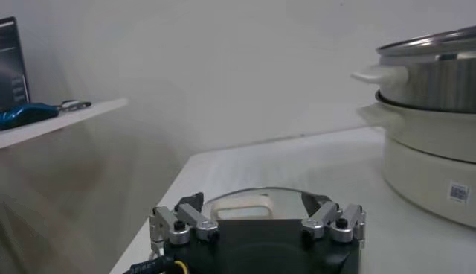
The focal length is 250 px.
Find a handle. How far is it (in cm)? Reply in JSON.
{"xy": [384, 75], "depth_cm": 30.6}
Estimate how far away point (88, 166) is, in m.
0.803
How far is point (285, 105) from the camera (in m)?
0.687
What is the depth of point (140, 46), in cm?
67.3
